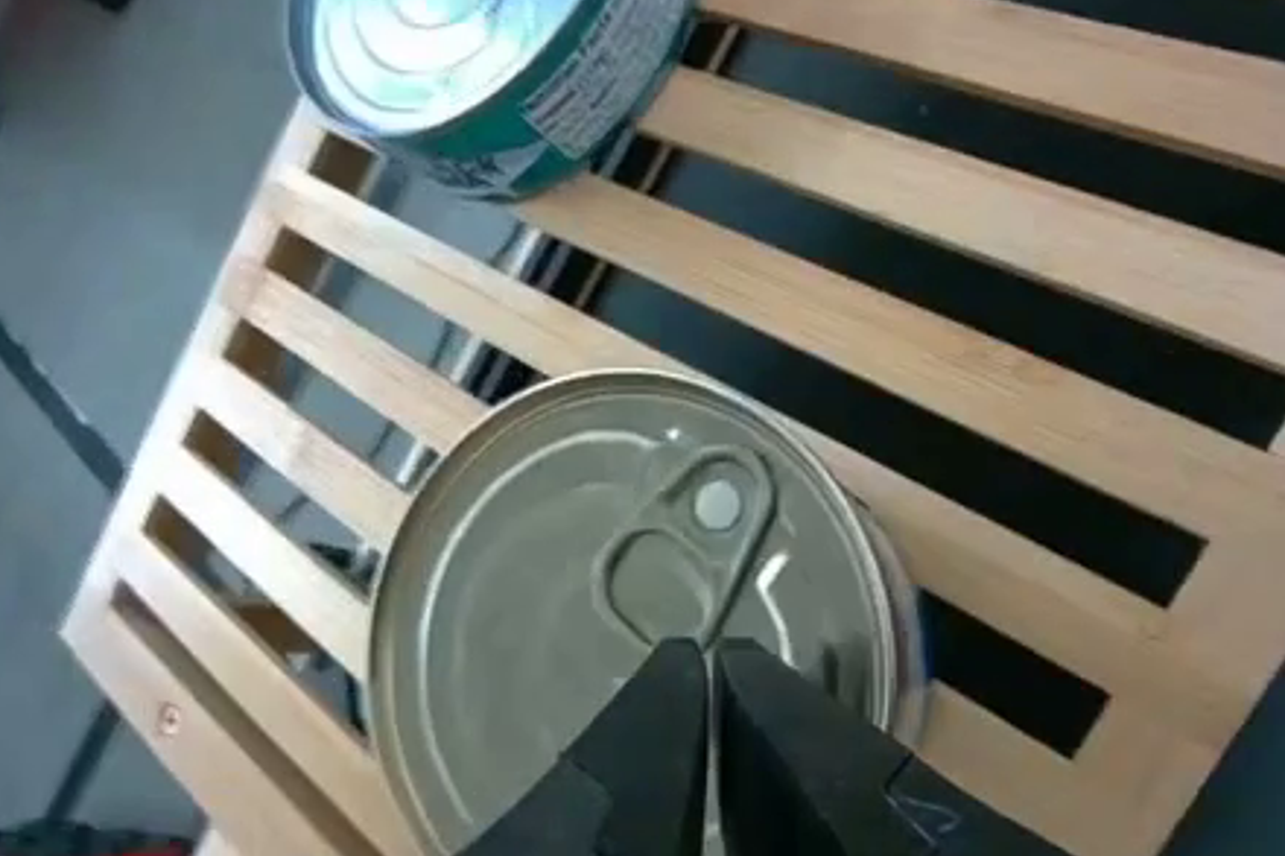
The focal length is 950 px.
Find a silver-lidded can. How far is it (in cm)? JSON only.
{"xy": [480, 74], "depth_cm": 17.6}
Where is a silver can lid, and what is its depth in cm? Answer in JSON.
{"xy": [410, 45], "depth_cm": 18.8}
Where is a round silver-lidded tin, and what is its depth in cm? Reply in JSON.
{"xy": [629, 518], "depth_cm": 13.7}
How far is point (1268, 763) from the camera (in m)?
0.267
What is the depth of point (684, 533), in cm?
13.5
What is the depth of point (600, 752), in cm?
7.5
